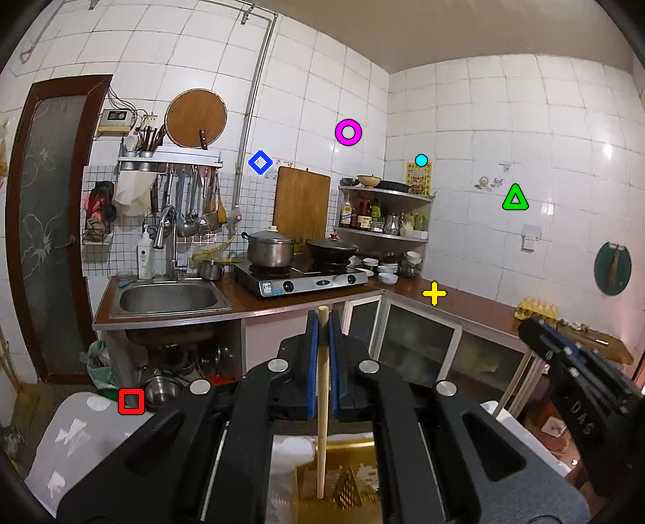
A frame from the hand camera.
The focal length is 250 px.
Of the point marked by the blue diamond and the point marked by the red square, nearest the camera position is the point marked by the red square.
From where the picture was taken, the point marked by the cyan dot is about 185 centimetres away.
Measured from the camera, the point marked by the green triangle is 128 centimetres away.
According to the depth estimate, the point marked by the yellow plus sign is 151 centimetres from the camera.
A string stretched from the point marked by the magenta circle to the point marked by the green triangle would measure 137 centimetres.
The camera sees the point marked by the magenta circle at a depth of 182 centimetres.
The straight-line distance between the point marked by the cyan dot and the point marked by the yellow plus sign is 110 centimetres.
